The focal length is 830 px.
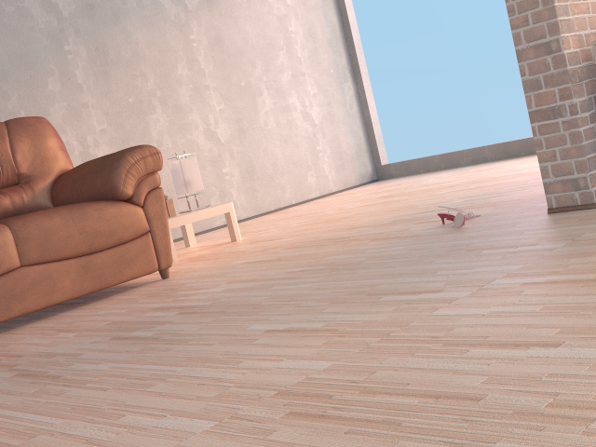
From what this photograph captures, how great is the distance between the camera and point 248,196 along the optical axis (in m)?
6.63

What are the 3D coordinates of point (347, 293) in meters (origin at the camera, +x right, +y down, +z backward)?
(0.15, 0.22, -2.55)

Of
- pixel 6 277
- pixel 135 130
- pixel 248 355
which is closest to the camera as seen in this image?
pixel 248 355

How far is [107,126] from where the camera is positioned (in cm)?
585

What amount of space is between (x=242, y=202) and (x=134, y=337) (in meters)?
3.93

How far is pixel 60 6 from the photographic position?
5699 millimetres

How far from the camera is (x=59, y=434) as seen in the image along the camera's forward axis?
178cm

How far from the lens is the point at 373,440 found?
1.30 metres

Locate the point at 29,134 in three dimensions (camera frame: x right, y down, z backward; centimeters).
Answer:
(-140, -47, -442)

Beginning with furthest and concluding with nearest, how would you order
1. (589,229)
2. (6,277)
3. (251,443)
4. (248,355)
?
(6,277)
(589,229)
(248,355)
(251,443)

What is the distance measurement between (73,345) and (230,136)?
3.90 metres

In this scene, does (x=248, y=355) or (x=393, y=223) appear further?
(x=393, y=223)

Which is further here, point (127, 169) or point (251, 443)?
point (127, 169)

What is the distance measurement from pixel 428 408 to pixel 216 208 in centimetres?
372

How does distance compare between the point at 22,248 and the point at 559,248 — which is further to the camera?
the point at 22,248

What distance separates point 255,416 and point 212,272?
91.4 inches

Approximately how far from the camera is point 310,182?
23.3 ft

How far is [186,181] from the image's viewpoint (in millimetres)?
5094

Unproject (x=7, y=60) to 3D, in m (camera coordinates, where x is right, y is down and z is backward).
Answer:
(-1.85, -1.04, -5.42)

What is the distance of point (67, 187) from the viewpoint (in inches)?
167

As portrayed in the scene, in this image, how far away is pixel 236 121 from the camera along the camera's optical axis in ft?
21.7

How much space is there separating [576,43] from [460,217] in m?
0.82

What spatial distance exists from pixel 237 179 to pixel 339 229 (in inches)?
91.3
